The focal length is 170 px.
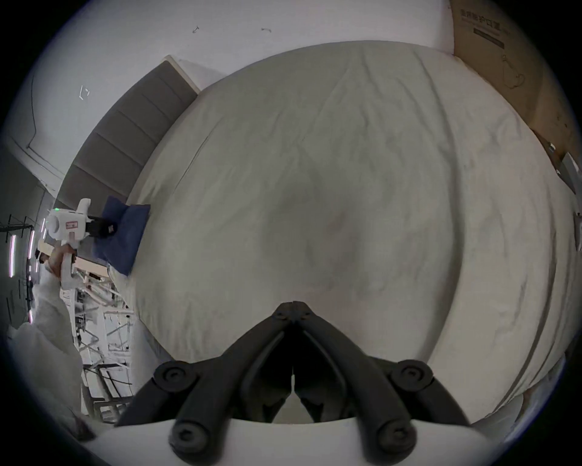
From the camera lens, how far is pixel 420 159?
0.156 metres

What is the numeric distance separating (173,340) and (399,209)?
0.353 m

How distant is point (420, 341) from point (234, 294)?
0.197 metres

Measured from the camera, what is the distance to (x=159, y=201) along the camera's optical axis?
13.21 inches

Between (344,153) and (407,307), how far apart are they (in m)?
0.184

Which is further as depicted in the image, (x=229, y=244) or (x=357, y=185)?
(x=229, y=244)

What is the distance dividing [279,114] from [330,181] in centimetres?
20.0

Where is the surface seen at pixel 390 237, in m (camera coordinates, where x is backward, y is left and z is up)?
(-0.145, -0.094, -0.003)

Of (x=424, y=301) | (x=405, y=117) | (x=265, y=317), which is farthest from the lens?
(x=405, y=117)

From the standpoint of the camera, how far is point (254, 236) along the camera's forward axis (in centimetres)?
19.8

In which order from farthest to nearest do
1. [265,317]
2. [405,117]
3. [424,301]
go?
[405,117] > [265,317] > [424,301]

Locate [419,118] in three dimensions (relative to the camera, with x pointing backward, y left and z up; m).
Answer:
(-0.174, -0.194, 0.174)

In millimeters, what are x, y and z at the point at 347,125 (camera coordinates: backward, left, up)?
(-210, -82, 157)

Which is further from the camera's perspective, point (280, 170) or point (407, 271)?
point (280, 170)

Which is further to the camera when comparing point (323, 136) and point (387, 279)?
point (323, 136)

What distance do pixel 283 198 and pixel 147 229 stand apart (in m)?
0.360

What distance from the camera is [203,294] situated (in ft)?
0.649

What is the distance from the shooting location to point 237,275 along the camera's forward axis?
18.9 cm

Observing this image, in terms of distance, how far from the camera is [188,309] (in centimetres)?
19.9

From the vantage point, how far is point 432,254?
0.125 metres

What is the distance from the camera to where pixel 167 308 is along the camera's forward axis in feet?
0.709

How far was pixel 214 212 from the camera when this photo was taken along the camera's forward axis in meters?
0.238

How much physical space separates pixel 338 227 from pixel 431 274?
4.05 inches
